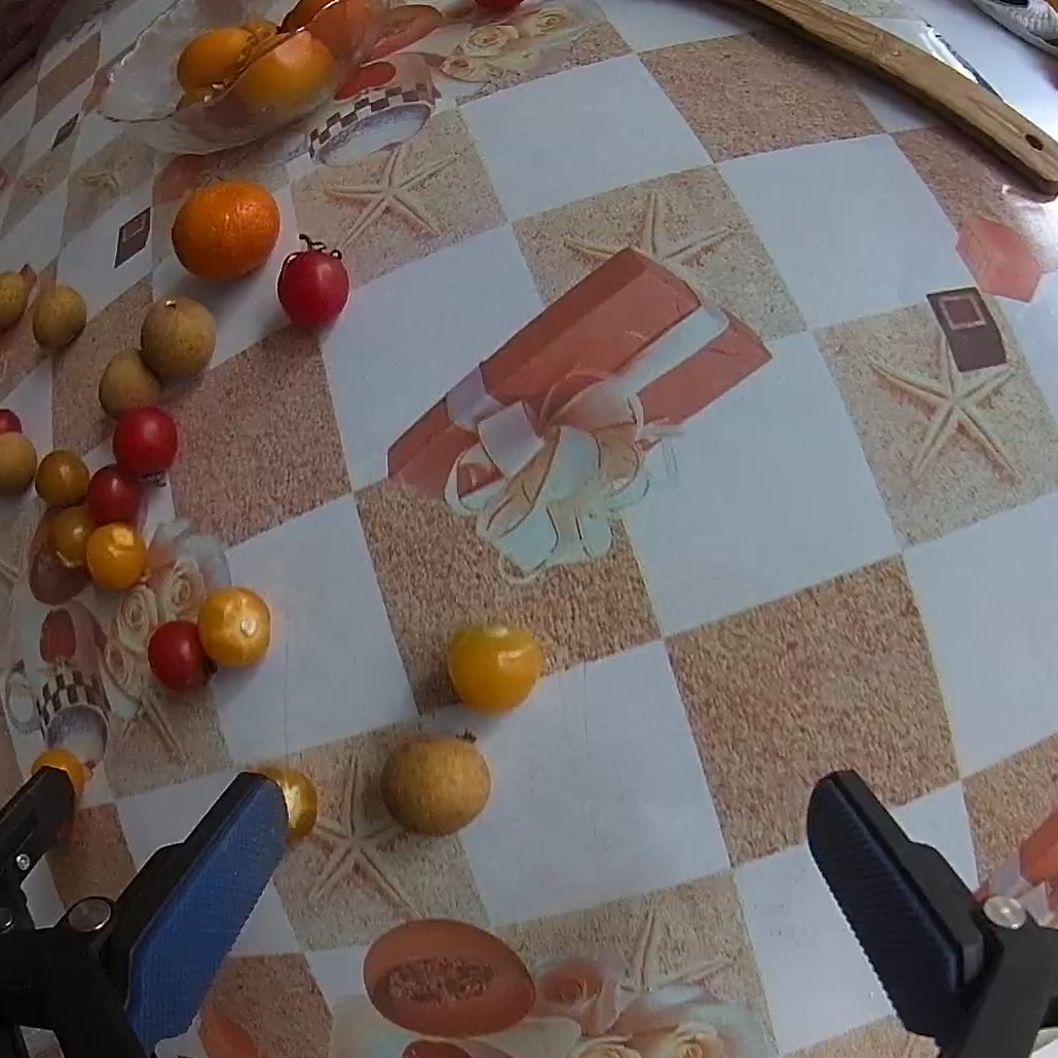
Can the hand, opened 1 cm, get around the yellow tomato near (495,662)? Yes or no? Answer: No.
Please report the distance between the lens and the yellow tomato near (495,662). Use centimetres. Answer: Approx. 14.2 cm.
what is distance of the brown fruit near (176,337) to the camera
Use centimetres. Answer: Approx. 15.8 cm.
